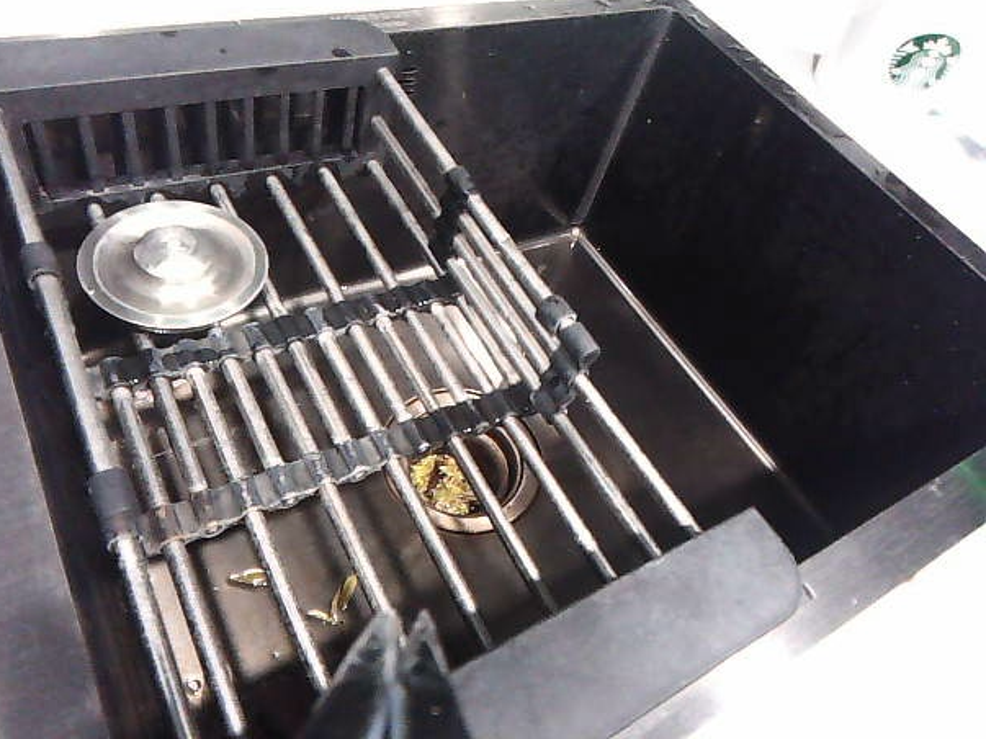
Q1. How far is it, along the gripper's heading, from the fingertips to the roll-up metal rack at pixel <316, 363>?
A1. It's 254 millimeters.

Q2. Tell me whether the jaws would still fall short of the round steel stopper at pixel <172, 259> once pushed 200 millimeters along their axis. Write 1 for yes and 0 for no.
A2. 1

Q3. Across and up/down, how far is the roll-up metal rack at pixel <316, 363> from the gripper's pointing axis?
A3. In the gripper's frame, pointing the fingers straight at the roll-up metal rack at pixel <316, 363> calls for a shift of 73 millimeters to the left and 107 millimeters down.

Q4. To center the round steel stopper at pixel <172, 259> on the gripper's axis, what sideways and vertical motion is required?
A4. You'd move 140 millimeters to the left and 56 millimeters down.

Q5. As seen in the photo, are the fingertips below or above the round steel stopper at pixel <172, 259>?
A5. In the photo, the fingertips are below the round steel stopper at pixel <172, 259>.

